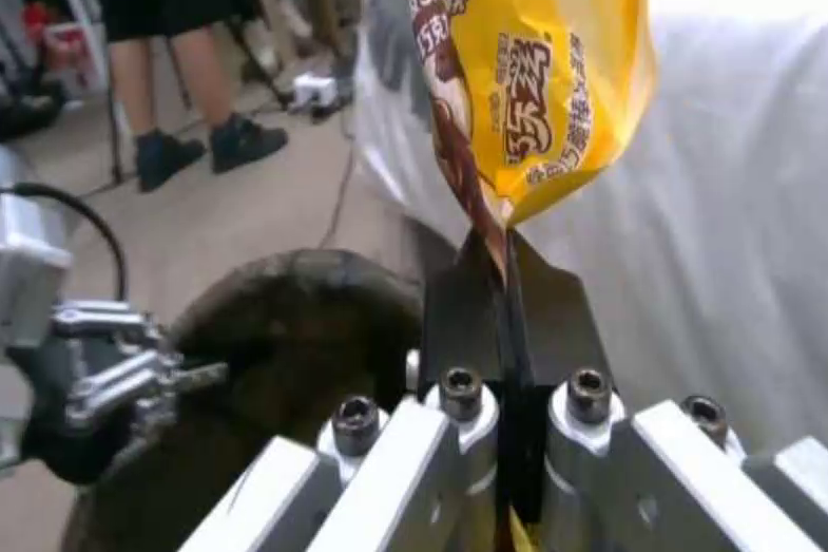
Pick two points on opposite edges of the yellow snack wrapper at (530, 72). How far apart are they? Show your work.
Real size ≈ 5.4 cm
Endpoints: (425, 75), (653, 69)
Apparent size = sqrt((653 - 425)^2 + (75 - 69)^2) = 228 px
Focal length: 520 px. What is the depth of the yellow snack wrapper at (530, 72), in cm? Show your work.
Distance = focal length * real size / apparent size = 520 * 5.4 / 228 = 12.3 cm
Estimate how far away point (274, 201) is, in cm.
162.1
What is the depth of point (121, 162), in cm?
203.5
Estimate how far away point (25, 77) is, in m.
2.75
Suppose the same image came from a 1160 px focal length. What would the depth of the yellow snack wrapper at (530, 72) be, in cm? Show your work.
Distance = focal length * real size / apparent size = 1160 * 5.4 / 228 = 27.5 cm
